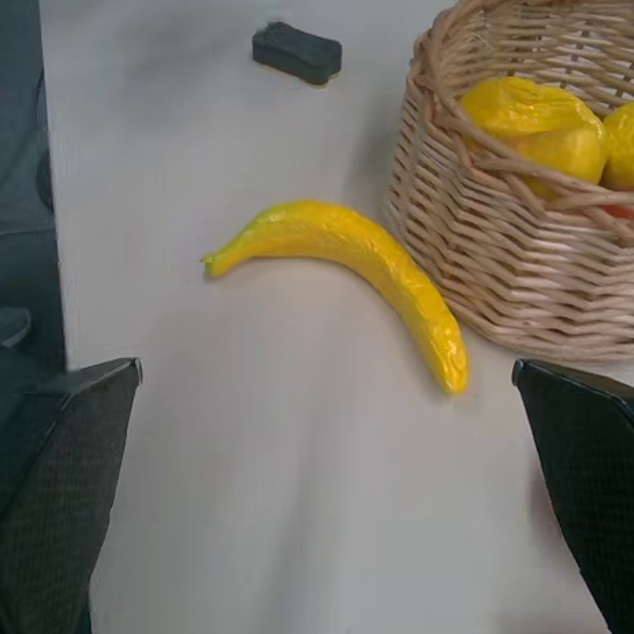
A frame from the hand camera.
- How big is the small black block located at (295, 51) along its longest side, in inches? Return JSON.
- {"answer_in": 2.9}
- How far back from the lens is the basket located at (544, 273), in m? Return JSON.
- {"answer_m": 0.239}
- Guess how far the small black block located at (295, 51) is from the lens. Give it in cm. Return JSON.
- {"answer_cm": 43.0}
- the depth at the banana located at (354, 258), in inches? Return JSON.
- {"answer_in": 11.5}
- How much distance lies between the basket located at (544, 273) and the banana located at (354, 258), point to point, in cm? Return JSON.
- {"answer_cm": 9.6}
